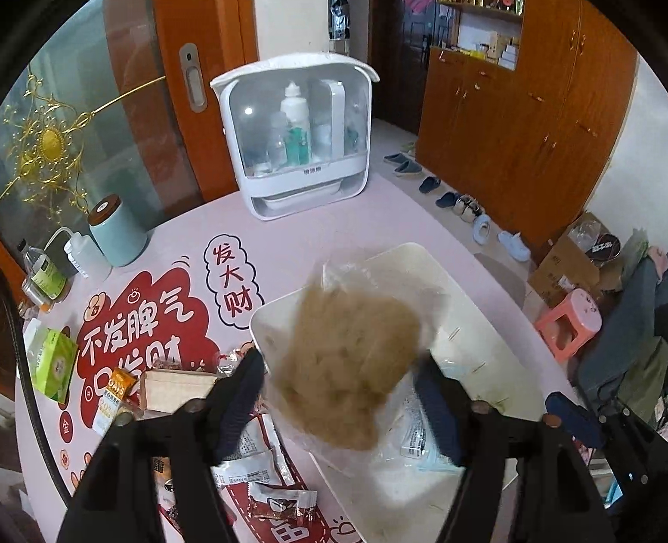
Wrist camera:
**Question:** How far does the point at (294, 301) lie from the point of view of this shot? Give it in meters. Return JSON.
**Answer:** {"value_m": 0.311}

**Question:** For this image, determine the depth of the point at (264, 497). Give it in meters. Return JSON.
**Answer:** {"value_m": 0.214}

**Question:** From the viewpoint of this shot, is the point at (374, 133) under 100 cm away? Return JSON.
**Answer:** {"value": false}

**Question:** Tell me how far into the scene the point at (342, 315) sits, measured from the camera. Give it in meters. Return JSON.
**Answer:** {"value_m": 0.094}

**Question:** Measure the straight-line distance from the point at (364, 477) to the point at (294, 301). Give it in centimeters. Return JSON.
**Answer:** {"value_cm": 23.3}

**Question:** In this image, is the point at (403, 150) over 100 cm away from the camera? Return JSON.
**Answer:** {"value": true}

